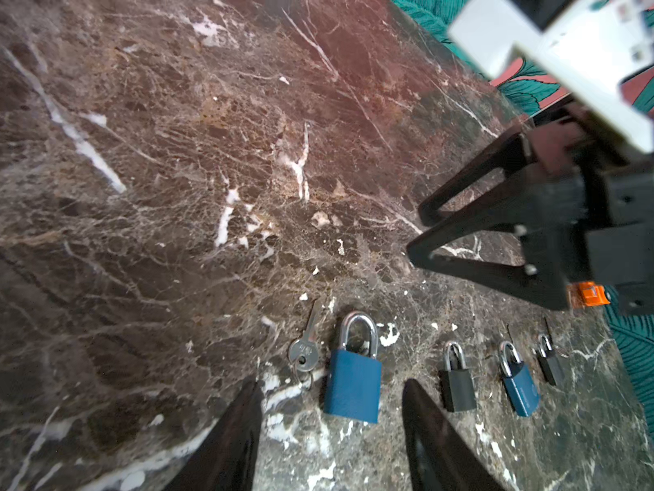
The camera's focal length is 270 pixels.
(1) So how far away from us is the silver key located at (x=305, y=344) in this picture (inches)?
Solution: Maybe 6.9 in.
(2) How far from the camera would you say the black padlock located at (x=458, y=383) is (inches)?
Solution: It's roughly 8.9 in from the lens.
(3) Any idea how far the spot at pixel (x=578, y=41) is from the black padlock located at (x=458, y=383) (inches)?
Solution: I get 8.5 in.
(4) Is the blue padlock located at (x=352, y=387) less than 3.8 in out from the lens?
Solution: no
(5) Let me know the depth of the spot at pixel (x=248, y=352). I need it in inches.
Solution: 6.2 in or so.
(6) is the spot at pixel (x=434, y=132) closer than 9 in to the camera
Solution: no
